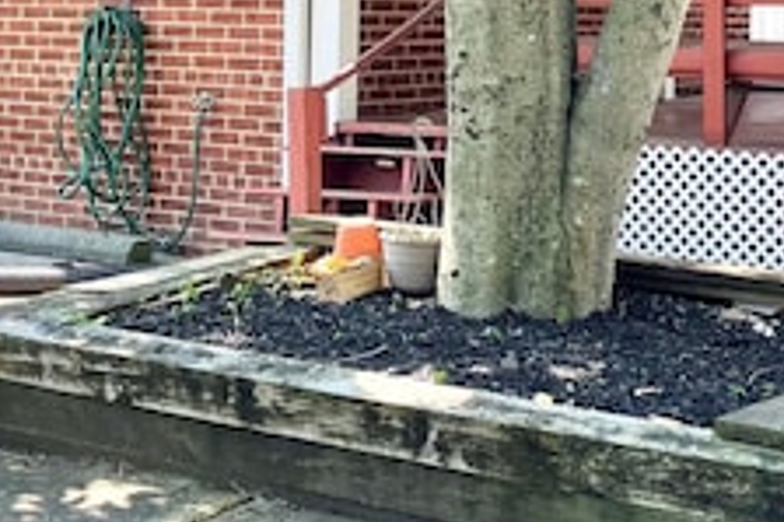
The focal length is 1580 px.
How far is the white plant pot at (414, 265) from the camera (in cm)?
531.6
